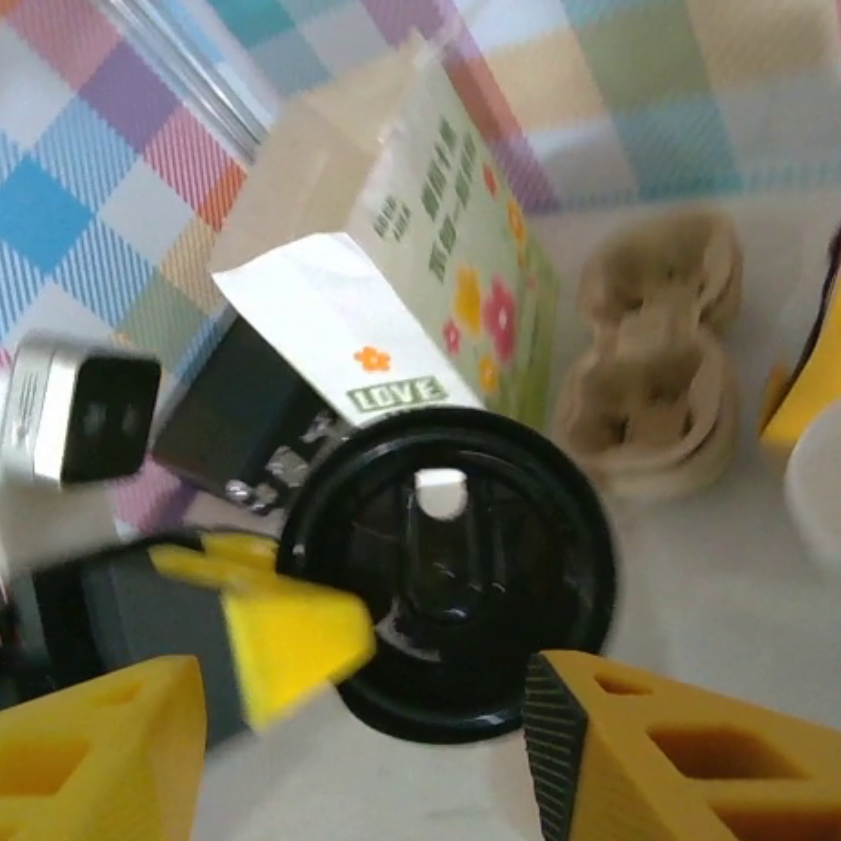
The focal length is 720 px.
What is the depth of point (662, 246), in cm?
52.8
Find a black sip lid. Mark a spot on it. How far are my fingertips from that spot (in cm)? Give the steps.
Where the fingertips would meet: pixel (366, 693), depth ≈ 9.3 cm
Black sip lid: pixel (445, 513), depth ≈ 19.8 cm
Forward = object depth − fingertip depth = 19.8 − 9.3 = 10.5 cm
Right of the fingertips ≈ 2.4 cm
Down from the fingertips ≈ -1.0 cm
Distance = √(forward² + right² + down²) = √(10.5² + 2.4² + (-1.0)²) = 10.8 cm
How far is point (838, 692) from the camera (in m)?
0.366
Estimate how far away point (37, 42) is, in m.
0.707
